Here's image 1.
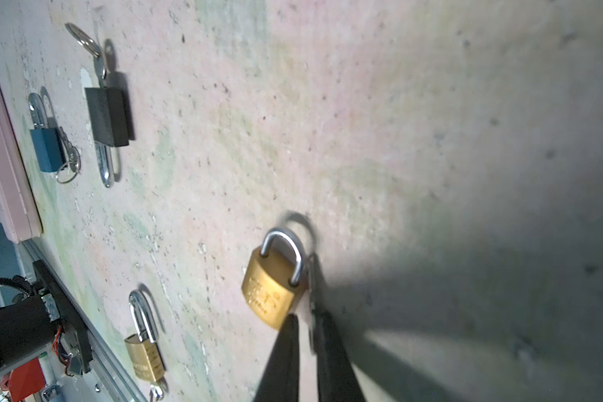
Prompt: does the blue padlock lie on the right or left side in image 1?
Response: Left

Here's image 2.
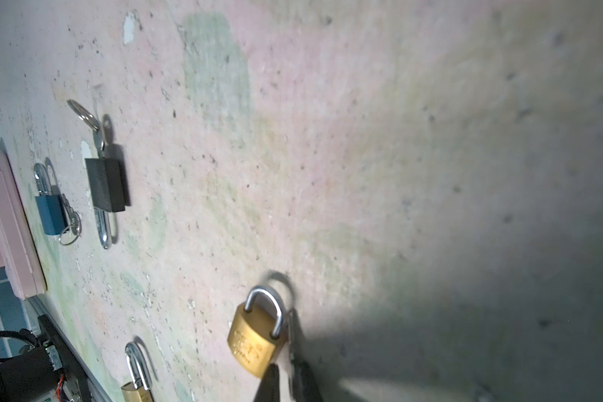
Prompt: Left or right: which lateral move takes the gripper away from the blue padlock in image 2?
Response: Right

